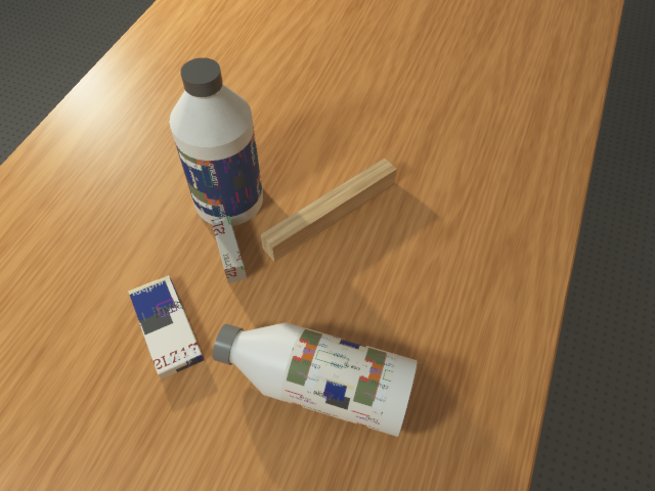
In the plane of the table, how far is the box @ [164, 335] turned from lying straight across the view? 63 degrees
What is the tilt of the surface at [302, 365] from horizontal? 19 degrees
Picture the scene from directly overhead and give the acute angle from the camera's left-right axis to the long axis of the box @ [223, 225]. 72 degrees
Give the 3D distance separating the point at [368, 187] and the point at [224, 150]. 14.9cm
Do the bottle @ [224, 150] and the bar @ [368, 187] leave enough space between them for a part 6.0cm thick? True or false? false
